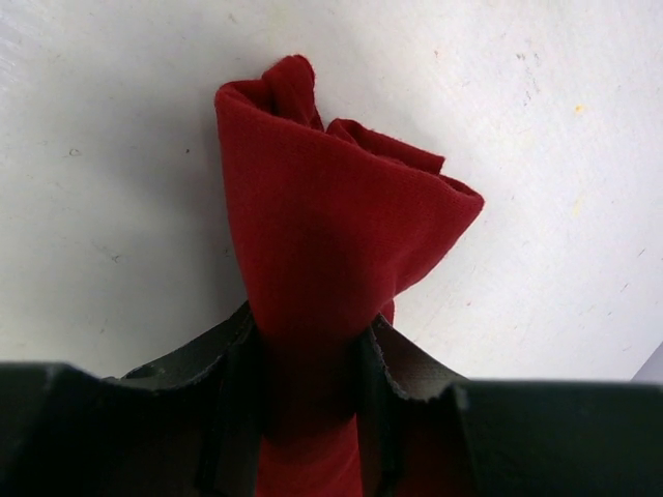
[request] Point <151, 96> — depth?
[reply] Around 10.9 cm.
[request] Point <479, 177> or point <495, 319>, which one's closer?
[reply] Point <479, 177>.
[request] If I'm looking through this camera, how far away is point <301, 320>?
[reply] Around 11.7 cm.
[request] Point <635, 52> is how far from the camera?
[reply] Around 21.1 cm.
[request] depth from camera for point <272, 417>
[reply] Around 12.5 cm.
[request] what is distance of point <249, 69> to the camera
[reply] Around 11.9 cm.
[request] Distance from point <151, 96> to point <495, 319>?
[reply] Around 24.0 cm.
